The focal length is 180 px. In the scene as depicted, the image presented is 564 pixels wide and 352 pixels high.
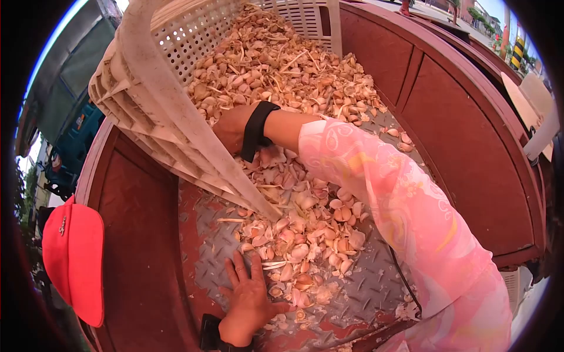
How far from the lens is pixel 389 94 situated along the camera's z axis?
39.3 centimetres

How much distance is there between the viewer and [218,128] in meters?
0.27

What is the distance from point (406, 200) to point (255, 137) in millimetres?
195

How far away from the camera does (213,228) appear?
357mm

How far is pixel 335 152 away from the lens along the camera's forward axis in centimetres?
19.2

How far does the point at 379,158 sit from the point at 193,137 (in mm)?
174

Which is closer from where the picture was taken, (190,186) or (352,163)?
(352,163)

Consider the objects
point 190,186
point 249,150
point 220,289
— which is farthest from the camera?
point 190,186

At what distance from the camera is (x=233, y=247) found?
331mm

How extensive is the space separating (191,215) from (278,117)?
30.5cm

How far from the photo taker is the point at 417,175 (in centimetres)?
15.5

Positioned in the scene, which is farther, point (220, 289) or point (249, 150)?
point (220, 289)

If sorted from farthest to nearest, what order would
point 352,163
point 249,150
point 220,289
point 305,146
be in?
1. point 220,289
2. point 249,150
3. point 305,146
4. point 352,163

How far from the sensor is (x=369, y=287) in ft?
0.86

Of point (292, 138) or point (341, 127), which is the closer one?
point (341, 127)

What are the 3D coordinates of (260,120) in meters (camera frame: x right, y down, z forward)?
(-0.038, -0.077, 0.225)

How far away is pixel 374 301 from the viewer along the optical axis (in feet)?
0.81

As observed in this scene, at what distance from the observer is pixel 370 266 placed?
0.927 ft

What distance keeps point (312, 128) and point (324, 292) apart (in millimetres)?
265

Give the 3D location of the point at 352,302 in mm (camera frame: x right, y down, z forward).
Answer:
(112, 219, 253)

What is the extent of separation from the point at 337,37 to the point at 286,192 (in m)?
0.48

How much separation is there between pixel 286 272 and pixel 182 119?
0.29 m

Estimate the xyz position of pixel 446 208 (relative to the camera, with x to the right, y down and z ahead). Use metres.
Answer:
(0.156, 0.029, 0.127)
